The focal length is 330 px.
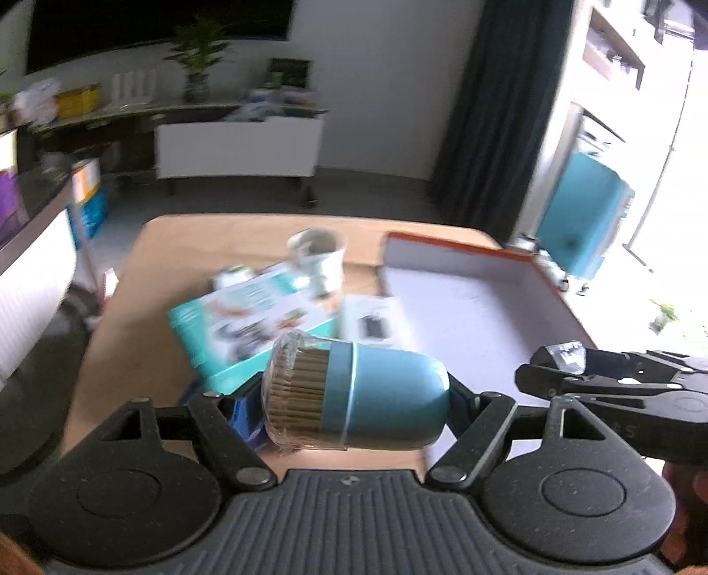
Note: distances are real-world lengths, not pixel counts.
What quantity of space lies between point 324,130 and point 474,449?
1669mm

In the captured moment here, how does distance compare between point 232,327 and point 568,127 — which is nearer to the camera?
point 232,327

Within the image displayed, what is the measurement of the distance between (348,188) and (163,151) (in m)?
0.94

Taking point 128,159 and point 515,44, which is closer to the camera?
point 515,44

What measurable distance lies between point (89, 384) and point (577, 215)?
165.5cm

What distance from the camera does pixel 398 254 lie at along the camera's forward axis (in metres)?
0.40

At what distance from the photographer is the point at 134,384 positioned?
215 millimetres

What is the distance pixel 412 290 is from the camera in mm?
382

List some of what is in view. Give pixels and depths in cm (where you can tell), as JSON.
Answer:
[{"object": "wooden table", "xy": [177, 235], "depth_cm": 39.2}, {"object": "blue toothpick holder", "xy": [354, 394], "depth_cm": 10.6}, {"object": "dark blue box", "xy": [241, 422]}]

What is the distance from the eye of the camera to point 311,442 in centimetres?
10.9

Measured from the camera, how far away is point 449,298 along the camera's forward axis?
381mm

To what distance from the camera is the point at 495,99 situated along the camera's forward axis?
1149 millimetres

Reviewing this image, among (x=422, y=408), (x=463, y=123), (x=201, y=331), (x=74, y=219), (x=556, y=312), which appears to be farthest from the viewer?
(x=463, y=123)

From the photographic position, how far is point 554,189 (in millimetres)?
1416

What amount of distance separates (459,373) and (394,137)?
5.188 ft

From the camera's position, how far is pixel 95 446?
0.189 ft

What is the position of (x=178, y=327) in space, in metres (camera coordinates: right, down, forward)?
(-0.111, 0.015, 0.189)

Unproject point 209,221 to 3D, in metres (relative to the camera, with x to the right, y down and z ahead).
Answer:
(-0.205, -0.117, 0.429)
